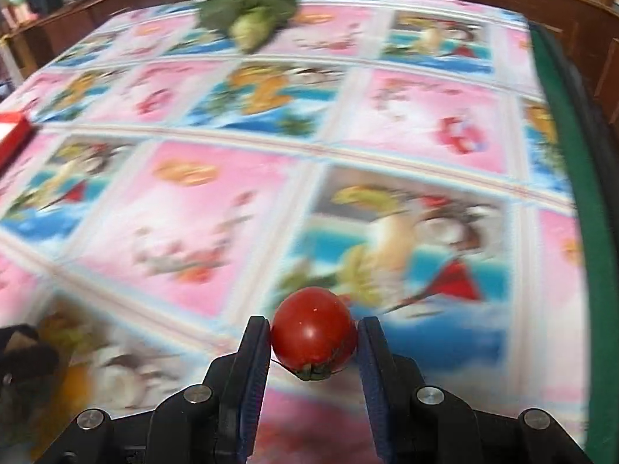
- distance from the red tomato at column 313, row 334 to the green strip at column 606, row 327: 16.9 centimeters.
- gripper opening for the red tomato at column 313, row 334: 3.1 centimeters.
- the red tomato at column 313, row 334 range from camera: 11.3 centimeters.
